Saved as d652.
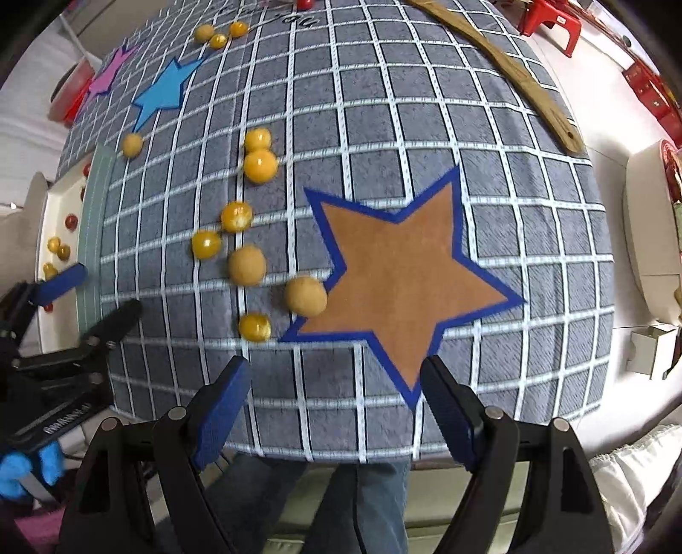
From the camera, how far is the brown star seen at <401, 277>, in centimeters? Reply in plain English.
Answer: From the viewpoint of this photo, the brown star seen at <401, 277> is 15.8 centimetres away.
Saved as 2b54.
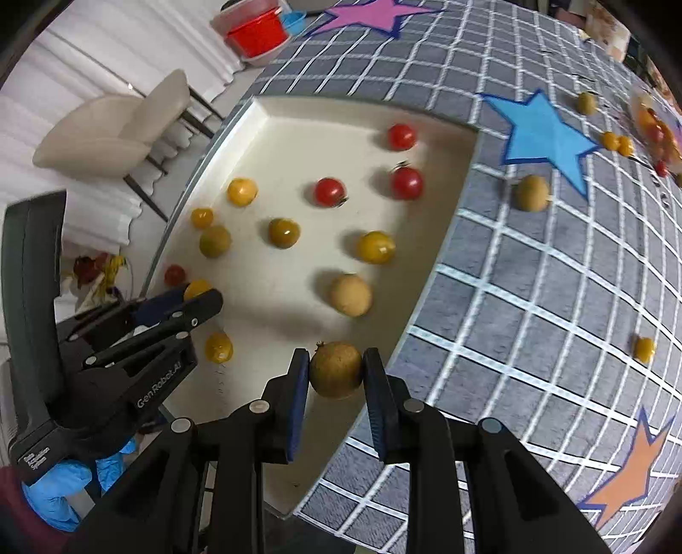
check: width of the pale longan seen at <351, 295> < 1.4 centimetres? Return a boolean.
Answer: False
